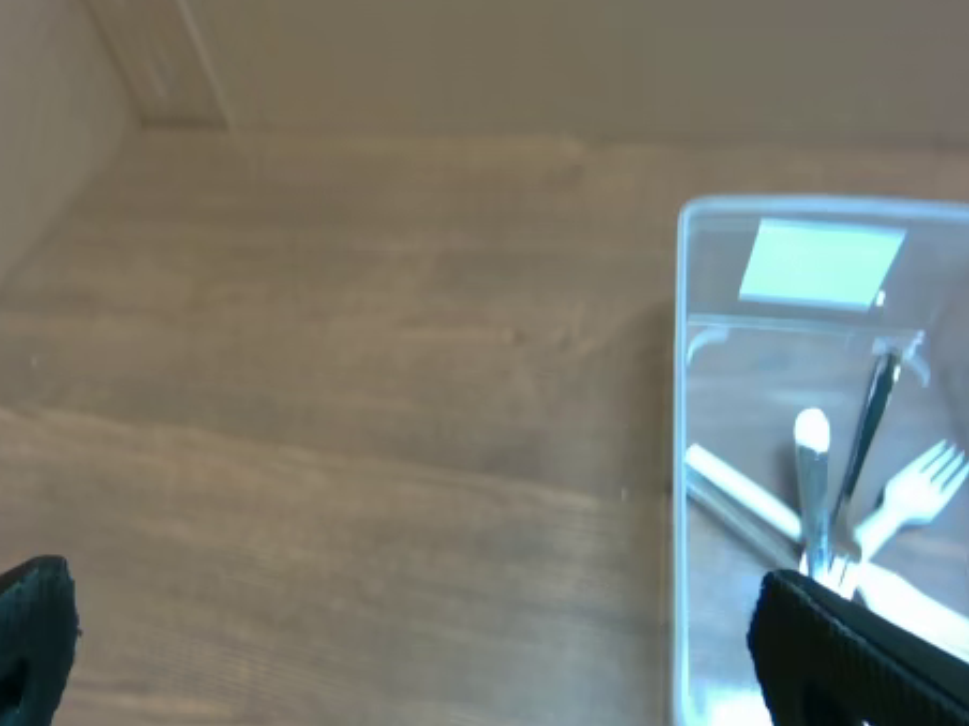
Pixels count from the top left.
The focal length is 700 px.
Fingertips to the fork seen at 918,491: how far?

Roughly 16.3 in.

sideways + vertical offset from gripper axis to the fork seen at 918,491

Right 11.2 in; down 6.8 in.

